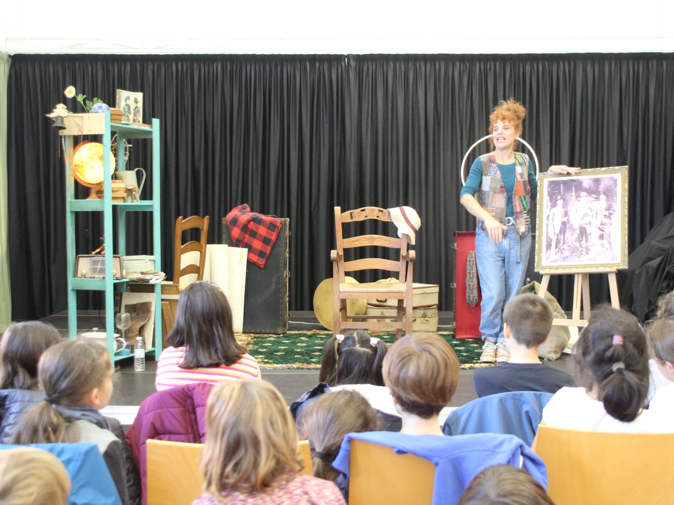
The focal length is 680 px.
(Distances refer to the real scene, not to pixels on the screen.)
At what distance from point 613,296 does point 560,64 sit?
10.8ft

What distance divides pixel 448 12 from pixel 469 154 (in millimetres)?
1374

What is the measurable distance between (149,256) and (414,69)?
3362 mm

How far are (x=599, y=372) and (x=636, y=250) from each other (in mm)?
4760

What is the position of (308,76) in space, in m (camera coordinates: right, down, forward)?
(-0.27, -1.69, 6.54)

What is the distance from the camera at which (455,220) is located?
21.8 feet

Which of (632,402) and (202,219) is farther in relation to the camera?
(202,219)

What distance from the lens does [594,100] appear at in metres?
6.51

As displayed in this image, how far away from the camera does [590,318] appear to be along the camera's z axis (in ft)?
6.46

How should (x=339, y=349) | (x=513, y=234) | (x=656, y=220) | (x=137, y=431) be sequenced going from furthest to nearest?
(x=656, y=220) → (x=513, y=234) → (x=339, y=349) → (x=137, y=431)

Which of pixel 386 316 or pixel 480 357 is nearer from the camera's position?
pixel 480 357

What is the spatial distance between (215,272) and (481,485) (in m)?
4.39

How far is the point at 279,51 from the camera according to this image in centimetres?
656

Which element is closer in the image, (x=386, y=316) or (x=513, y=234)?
(x=513, y=234)

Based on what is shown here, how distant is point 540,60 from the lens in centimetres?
650

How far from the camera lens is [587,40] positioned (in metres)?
6.49

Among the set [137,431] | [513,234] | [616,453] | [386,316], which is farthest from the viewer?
[386,316]

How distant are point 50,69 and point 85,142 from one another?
2.68 metres

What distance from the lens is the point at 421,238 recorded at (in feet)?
22.0

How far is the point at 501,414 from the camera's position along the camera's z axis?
1786 mm

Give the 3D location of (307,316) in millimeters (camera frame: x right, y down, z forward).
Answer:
(-275, 603, 6474)

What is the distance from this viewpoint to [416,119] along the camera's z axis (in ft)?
21.6

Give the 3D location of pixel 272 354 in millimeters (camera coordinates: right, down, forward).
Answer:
(-429, 680, 4569)
